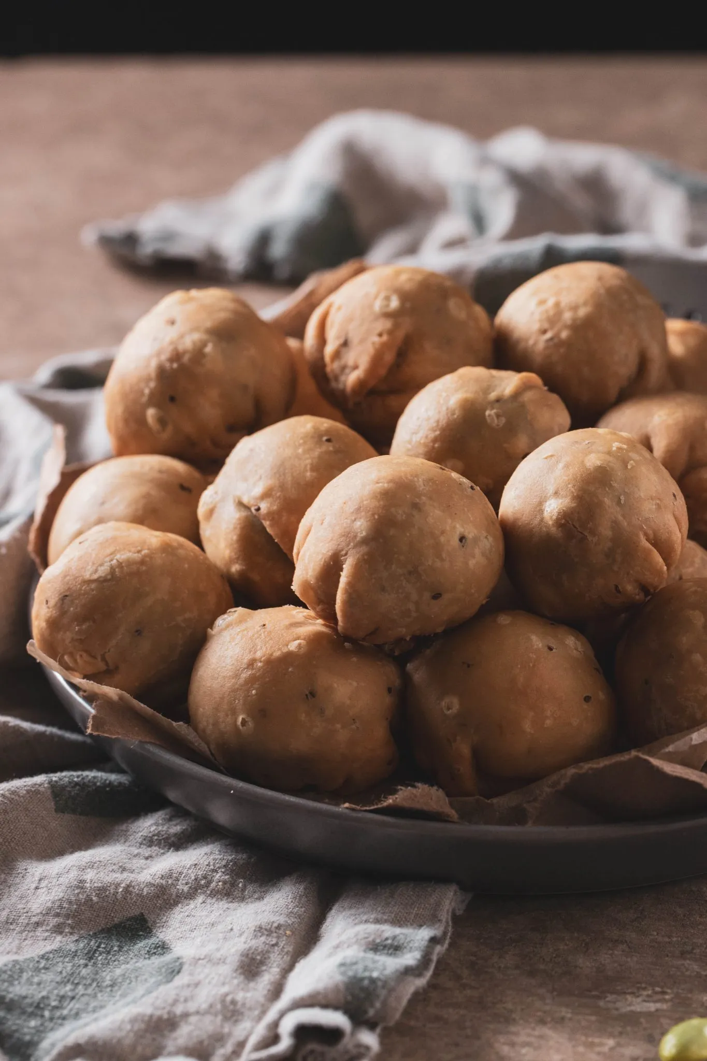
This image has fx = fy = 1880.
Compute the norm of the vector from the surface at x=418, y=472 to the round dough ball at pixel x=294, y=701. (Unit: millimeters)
63
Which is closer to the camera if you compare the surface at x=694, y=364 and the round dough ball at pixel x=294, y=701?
round dough ball at pixel x=294, y=701
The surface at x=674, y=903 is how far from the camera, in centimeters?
45.4
